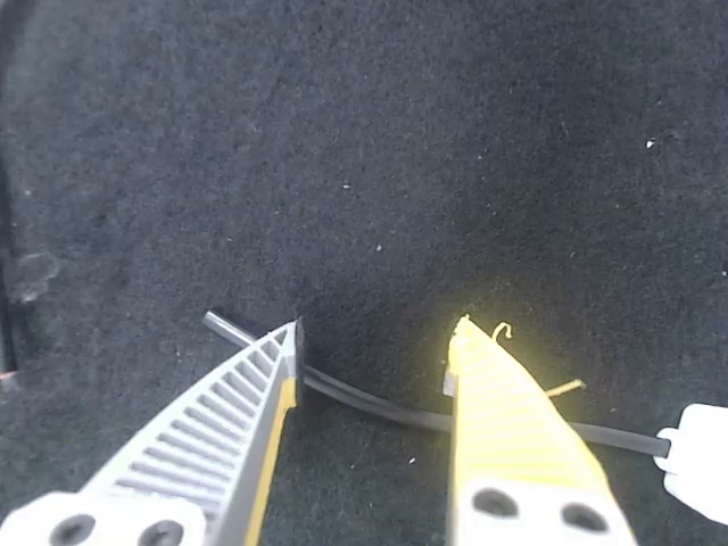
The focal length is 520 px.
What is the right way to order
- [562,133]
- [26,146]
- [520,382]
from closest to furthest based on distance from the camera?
[520,382] < [26,146] < [562,133]

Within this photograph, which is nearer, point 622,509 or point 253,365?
point 253,365

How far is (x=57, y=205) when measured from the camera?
12.3 cm

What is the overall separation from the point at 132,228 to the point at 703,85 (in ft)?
0.537

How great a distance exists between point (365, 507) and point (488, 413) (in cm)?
6.0

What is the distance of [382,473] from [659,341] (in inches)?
3.45

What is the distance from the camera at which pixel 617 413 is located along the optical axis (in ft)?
0.485

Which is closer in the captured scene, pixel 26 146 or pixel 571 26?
pixel 26 146

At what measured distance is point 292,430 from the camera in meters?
0.133

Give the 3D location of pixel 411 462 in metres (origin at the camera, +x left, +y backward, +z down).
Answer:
(-0.016, -0.138, 0.052)

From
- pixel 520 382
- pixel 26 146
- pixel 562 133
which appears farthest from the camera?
pixel 562 133

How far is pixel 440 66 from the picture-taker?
137 millimetres

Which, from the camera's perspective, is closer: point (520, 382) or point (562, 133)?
point (520, 382)

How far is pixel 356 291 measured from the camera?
5.29 inches

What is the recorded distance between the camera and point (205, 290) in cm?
12.8

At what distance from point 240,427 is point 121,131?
77 mm

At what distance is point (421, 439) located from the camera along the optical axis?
13.9 centimetres

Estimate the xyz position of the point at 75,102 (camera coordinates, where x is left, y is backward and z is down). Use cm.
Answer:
(6.5, -12.3, -3.9)

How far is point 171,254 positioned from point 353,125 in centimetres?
5.6

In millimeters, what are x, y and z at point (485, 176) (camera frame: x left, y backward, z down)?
(-36, -139, -24)

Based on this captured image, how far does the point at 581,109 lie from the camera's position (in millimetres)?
144

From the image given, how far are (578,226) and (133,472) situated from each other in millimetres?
124

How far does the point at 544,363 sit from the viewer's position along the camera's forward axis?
0.471 ft
